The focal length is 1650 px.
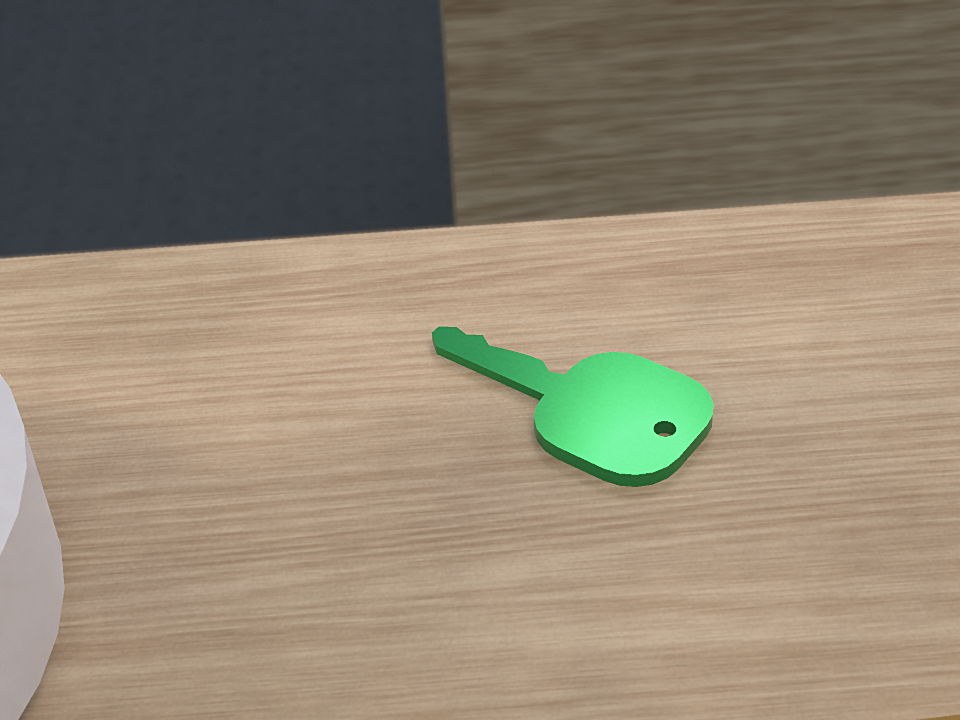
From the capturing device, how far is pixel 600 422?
0.286 metres

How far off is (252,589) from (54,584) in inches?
1.22

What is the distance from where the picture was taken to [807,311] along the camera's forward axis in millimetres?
311

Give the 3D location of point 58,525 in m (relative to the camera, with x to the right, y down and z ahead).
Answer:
(-0.071, 0.028, 0.277)

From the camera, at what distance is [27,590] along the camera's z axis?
0.791 feet

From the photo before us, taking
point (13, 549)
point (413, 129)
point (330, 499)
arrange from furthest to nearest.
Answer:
point (413, 129) → point (330, 499) → point (13, 549)

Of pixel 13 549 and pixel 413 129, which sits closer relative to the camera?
pixel 13 549

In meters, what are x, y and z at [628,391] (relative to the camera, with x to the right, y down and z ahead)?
(0.026, 0.006, 0.292)

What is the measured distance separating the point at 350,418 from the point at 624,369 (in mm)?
50

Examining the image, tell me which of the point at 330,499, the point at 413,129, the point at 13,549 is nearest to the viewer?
the point at 13,549

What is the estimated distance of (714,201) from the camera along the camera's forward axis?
4.448 ft

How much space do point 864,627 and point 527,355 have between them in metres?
0.081

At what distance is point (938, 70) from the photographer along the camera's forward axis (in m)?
1.286

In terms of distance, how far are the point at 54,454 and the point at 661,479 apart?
10.6 centimetres

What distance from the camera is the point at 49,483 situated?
28.5cm

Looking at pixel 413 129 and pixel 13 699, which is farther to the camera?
pixel 413 129

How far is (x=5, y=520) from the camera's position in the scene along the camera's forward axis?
234 mm

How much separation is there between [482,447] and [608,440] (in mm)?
22

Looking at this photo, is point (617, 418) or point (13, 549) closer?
point (13, 549)

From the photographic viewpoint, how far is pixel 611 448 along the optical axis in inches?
11.07

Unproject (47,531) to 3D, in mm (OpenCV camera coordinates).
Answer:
(-67, 26, 254)

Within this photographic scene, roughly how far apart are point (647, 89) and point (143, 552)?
3.459 feet

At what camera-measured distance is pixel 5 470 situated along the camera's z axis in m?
0.240
